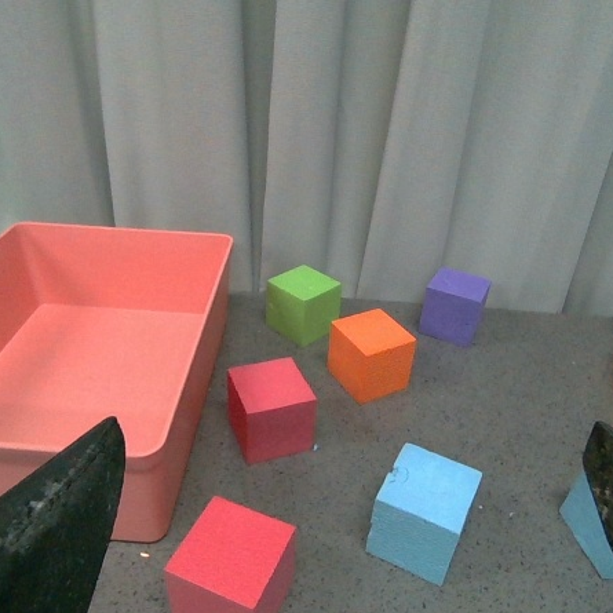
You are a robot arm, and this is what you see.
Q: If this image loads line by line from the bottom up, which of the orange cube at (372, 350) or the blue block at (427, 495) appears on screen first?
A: the blue block
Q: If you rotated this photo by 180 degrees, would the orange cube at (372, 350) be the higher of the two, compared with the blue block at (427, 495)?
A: no
